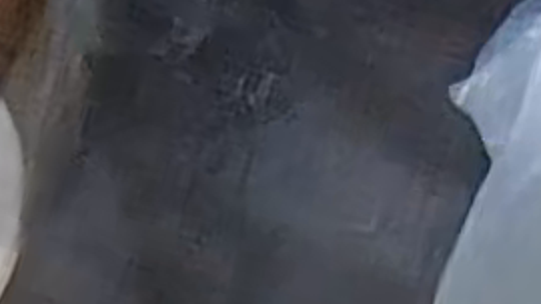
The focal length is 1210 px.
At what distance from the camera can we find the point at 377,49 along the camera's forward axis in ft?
1.82

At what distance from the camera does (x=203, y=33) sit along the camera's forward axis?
23.56 inches

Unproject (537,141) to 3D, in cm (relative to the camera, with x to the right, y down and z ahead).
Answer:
(10.5, -0.4, 47.1)

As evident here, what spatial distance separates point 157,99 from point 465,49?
0.589ft

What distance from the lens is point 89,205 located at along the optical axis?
0.68m

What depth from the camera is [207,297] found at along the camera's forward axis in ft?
2.20

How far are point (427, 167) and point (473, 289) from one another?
3.68 inches

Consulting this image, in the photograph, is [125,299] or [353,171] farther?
[125,299]

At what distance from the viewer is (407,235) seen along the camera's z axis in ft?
2.01

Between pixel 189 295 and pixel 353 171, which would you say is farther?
pixel 189 295

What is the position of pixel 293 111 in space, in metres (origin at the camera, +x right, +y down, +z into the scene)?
(0.011, -0.020, 0.599)

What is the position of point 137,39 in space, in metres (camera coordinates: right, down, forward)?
(-0.069, -0.059, 0.626)

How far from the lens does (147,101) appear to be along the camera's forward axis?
639 mm

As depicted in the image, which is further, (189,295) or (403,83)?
(189,295)

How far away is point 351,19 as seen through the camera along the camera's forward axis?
548 millimetres

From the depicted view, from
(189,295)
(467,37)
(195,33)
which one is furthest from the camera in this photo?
(189,295)

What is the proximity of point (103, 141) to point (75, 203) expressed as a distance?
1.67 inches

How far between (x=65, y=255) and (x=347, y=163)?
0.18 metres

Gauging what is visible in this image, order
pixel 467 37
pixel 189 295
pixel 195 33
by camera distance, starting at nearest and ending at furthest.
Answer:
pixel 467 37 < pixel 195 33 < pixel 189 295

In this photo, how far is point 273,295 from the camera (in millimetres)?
661

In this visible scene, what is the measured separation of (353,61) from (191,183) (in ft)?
0.41

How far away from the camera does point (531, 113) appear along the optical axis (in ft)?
1.52

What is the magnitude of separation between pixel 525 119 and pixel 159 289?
27.6cm
